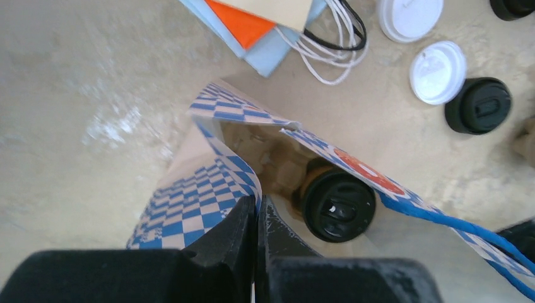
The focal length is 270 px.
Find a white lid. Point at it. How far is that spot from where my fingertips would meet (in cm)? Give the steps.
Where the fingertips would meet: pixel (257, 200), depth ≈ 14.8 cm
White lid: pixel (409, 17), depth ≈ 36.8 cm
Forward = object depth − fingertip depth = 36.8 − 14.8 = 22.0 cm
Right of the fingertips ≈ 19.8 cm
Down from the fingertips ≈ -21.3 cm
Straight-line distance = √(forward² + right² + down²) = √(22.0² + 19.8² + (-21.3)²) = 36.5 cm
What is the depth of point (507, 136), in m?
0.474
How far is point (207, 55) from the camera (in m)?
0.351
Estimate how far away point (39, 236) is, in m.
0.350
